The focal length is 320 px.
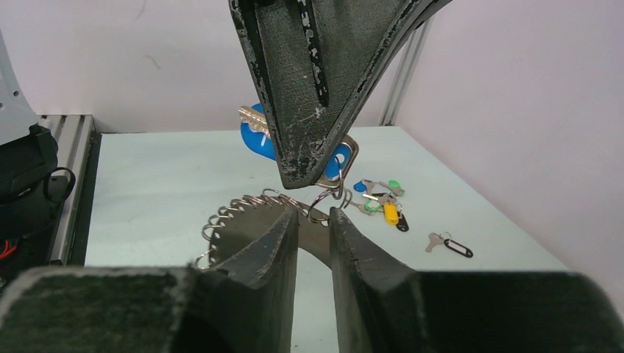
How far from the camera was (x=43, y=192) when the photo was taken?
377mm

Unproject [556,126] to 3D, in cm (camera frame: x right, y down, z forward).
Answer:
(41.9, -8.8, 54.2)

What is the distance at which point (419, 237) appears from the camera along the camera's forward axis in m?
0.53

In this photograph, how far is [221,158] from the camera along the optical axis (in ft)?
1.95

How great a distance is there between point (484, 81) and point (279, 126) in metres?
0.67

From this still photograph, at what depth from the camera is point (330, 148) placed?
4.76 inches

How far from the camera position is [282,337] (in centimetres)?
8.3

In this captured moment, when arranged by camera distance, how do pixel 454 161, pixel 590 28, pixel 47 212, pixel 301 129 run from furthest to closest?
pixel 454 161 → pixel 590 28 → pixel 47 212 → pixel 301 129

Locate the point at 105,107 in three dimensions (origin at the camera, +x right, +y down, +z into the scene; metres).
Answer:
(-0.416, -0.141, 0.625)

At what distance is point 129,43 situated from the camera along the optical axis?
0.57 metres

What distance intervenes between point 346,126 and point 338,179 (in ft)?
0.08

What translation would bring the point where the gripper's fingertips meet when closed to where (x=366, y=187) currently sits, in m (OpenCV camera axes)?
(0.100, 0.001, 0.458)

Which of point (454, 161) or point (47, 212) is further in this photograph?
point (454, 161)

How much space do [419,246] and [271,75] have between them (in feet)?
1.50

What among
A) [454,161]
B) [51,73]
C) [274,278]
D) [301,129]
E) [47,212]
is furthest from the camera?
[454,161]

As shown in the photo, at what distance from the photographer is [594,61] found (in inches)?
19.28

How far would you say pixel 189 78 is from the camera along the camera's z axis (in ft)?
2.14

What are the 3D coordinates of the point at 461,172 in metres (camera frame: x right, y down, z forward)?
(0.337, -0.012, 0.722)

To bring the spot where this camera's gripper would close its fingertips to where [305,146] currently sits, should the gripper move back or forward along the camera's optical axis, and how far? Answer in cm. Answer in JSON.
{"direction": "back", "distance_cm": 2.8}

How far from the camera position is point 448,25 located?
71.8 centimetres

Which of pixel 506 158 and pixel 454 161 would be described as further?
pixel 454 161

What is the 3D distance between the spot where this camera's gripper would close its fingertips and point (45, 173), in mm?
358

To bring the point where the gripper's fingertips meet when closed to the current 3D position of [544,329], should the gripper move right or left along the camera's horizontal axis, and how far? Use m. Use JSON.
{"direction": "right", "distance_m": 0.023}

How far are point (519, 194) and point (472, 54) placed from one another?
310mm

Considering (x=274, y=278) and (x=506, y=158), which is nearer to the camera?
(x=274, y=278)

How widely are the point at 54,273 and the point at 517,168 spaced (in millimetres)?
713

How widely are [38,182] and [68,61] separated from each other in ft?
1.06
